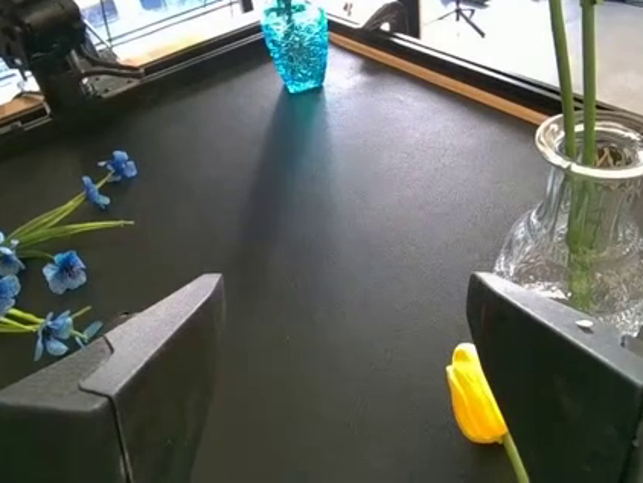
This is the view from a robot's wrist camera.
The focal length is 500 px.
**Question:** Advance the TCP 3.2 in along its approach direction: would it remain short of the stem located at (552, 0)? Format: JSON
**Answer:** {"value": true}

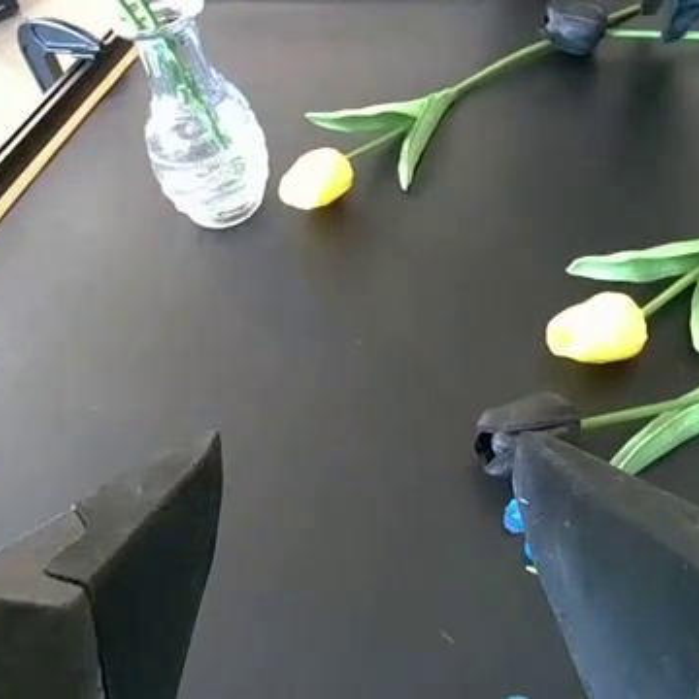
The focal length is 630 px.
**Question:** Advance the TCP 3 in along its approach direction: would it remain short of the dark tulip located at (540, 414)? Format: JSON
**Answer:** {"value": true}

